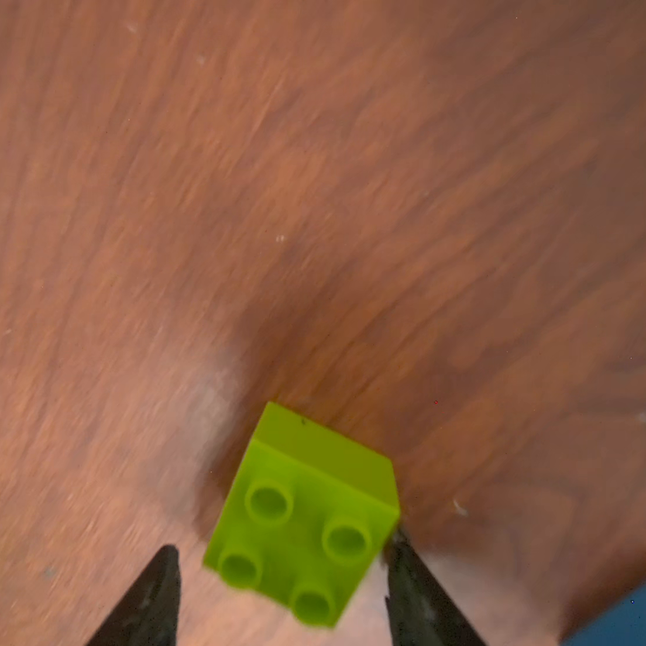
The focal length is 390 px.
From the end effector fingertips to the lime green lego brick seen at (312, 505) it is 3.0 centimetres.
